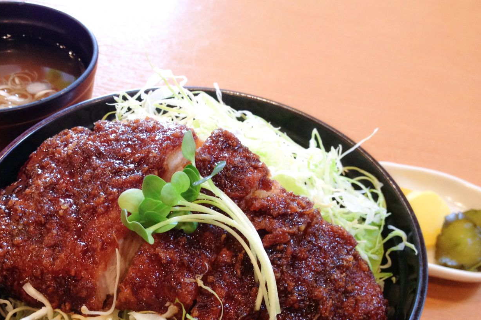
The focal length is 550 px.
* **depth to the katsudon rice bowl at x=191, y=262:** 19.6 centimeters.
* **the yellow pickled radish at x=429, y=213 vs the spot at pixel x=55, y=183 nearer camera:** The spot at pixel x=55, y=183.
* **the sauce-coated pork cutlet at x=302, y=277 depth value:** 19.9 centimeters.
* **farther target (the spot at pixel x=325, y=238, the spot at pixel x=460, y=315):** The spot at pixel x=460, y=315.
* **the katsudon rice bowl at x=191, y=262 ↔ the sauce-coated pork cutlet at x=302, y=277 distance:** 4.1 centimeters.
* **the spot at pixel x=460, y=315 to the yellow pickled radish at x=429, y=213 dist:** 5.3 centimeters.
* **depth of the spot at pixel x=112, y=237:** 19.7 centimeters.
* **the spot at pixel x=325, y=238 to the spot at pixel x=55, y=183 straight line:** 10.5 centimeters.
